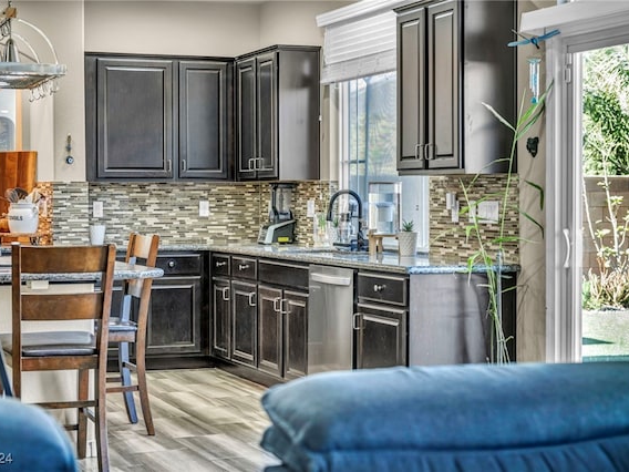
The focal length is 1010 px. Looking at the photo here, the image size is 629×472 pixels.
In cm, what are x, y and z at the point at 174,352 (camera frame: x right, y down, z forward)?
(-102, 85, 735)

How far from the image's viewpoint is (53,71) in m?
5.14

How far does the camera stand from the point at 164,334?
7.33m

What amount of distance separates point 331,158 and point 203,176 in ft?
3.77

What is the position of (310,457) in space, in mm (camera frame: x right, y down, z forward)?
(-5, 300, 1377)

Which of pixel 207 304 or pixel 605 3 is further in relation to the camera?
pixel 207 304

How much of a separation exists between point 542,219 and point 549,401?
348 centimetres

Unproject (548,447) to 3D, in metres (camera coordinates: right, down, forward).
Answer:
(0.35, 0.31, 1.50)

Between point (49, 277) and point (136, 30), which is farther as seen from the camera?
point (136, 30)

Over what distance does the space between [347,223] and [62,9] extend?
9.00 feet

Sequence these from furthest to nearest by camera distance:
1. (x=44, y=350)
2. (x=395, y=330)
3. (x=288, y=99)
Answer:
(x=288, y=99) > (x=395, y=330) > (x=44, y=350)

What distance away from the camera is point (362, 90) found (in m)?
6.93

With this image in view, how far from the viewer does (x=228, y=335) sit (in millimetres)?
7147

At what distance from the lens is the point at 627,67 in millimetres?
4443

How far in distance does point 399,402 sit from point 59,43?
646 centimetres

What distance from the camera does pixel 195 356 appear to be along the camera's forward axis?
24.5 feet

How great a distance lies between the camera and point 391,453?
4.62 feet

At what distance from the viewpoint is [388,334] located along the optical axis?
16.6 feet

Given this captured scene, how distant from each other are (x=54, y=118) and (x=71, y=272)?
3545mm

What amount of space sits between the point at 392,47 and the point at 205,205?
2.45 metres

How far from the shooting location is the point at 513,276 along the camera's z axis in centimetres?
508

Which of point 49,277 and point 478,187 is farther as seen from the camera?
point 478,187

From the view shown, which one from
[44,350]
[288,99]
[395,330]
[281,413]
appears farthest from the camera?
[288,99]
